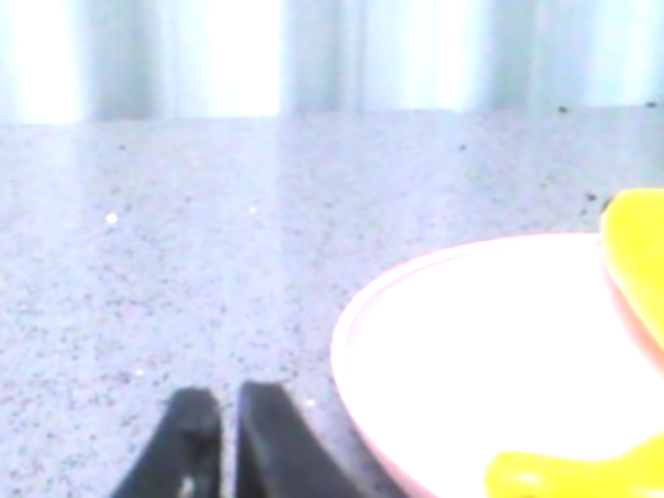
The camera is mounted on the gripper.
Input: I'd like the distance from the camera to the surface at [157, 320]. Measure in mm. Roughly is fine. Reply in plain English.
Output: 378 mm or so.
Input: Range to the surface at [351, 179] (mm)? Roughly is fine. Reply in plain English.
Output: About 558 mm from the camera.
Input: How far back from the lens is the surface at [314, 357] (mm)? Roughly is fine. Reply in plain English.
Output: 355 mm from the camera.
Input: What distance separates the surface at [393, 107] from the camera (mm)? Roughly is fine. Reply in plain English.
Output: 721 mm.
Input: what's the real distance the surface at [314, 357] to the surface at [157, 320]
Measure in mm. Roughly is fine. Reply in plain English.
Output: It comes to 68 mm.
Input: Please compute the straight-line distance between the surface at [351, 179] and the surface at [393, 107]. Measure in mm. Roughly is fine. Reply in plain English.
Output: My estimate is 179 mm.
